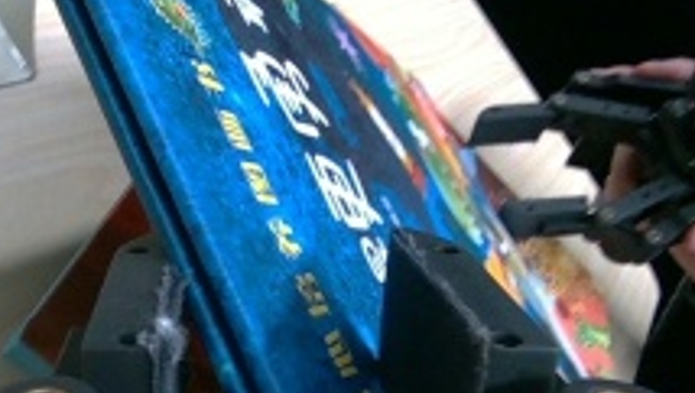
how far away is pixel 69,92 from the camera in this shot
(A) 189.0 centimeters
(B) 24.1 centimeters
(C) 47.9 centimeters
(D) 95.2 centimeters
B
Camera-to-pixel 488,134 range?
(A) 39.1 centimeters
(B) 26.4 centimeters
A
Between pixel 505,339 and pixel 37,274, what's closest to the camera?
(A) pixel 37,274
(B) pixel 505,339
B
Please report the distance between the lens and pixel 657,118.
(A) 74.3 centimeters
(B) 39.6 centimeters
B
Now find how far pixel 488,134 is from pixel 657,118.
(A) 4.2 centimeters
(B) 8.4 centimeters
B
If I'm looking through this camera, how far away is pixel 466,297?
(A) 8.6 centimeters
(B) 3.2 centimeters
(C) 5.2 centimeters
A
What is the Euclidean distance between pixel 69,92 and pixel 76,173?
(A) 1.6 centimeters
(B) 3.4 centimeters
B
